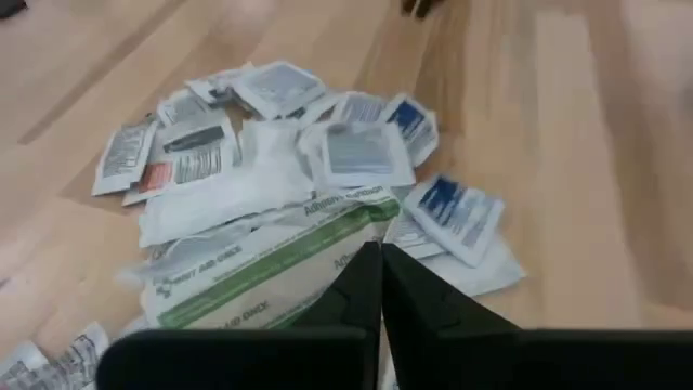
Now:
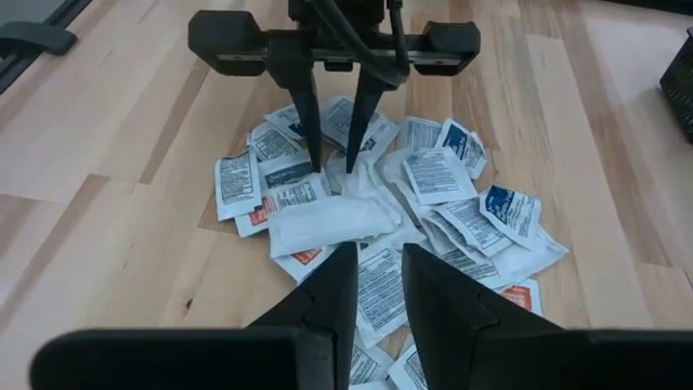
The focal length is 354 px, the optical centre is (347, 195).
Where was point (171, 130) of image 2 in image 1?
[80, 92]
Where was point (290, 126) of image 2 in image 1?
[211, 91]
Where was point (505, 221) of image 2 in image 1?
[443, 223]
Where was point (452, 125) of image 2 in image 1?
[405, 100]
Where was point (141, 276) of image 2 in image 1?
out of view
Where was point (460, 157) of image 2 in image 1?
[405, 138]
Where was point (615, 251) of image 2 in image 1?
[608, 283]
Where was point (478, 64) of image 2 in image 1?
[464, 41]
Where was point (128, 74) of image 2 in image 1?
[62, 37]
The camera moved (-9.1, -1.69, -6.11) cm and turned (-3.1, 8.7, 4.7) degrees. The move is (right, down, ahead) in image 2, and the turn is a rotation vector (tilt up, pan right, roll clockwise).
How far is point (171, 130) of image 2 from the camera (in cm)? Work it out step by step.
Match in image 1: (80, 92)
Lens distortion: small
Without the rotation = (80, 92) rotated by (3.1, -8.7, -4.7) degrees = (-32, 82)
Shift in x = -32 - 171 = -203 px
Pixels from centre = -32 - 347 = -379 px
Depth = (focal length × move right - pixels from centre × move ahead) / shift = (354 × (-9.1) - (-379) × (-6.11)) / (-203) = (-3221.4 - 2315.69) / (-203) = -5537.09 / (-203) = 27.3 cm
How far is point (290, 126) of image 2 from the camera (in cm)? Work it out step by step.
Match in image 1: (211, 91)
Lens distortion: small
Without the rotation = (211, 91) rotated by (3.1, -8.7, -4.7) degrees = (132, 76)
Shift in x = 132 - 290 = -158 px
Pixels from centre = 132 - 347 = -215 px
Depth = (focal length × move right - pixels from centre × move ahead) / shift = (354 × (-9.1) - (-215) × (-6.11)) / (-158) = (-3221.4 - 1313.65) / (-158) = -4535.05 / (-158) = 28.7 cm
